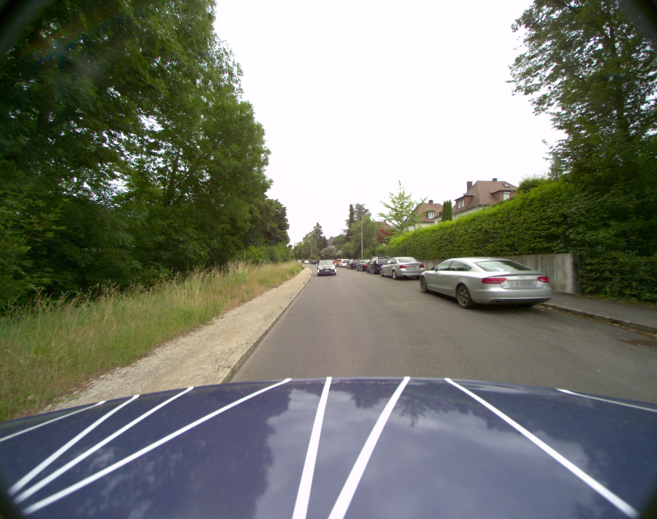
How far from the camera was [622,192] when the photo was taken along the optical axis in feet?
20.1

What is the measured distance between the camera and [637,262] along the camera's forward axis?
22.1 ft

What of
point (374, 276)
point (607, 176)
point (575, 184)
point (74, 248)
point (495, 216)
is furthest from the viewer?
point (374, 276)

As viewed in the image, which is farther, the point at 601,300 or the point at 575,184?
the point at 575,184

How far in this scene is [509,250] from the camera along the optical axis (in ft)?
33.6

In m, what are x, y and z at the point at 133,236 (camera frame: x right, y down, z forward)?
(-7.93, -1.02, 9.34)

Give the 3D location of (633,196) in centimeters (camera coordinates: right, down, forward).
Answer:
(812, -176, 617)

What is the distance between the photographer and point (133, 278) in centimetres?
1047

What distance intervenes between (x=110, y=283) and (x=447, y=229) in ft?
56.1

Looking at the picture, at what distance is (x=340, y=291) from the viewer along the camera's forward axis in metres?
11.0

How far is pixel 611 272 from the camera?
6.19 m

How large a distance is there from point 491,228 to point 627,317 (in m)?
6.10

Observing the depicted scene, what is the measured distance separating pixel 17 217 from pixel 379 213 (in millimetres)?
40541

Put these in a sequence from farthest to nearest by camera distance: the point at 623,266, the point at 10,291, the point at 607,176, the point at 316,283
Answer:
the point at 316,283
the point at 607,176
the point at 623,266
the point at 10,291

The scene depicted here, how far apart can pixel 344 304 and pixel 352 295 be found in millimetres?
1902

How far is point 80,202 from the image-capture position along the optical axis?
27.6 feet

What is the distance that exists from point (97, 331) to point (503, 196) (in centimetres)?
4242

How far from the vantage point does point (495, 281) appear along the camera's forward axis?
5.40 m

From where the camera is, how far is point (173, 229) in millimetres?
11730

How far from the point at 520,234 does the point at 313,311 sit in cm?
837

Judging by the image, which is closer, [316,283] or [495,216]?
[495,216]

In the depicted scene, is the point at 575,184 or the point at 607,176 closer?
the point at 607,176

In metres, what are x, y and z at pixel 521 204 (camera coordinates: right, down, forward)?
(7.61, -2.29, 9.15)
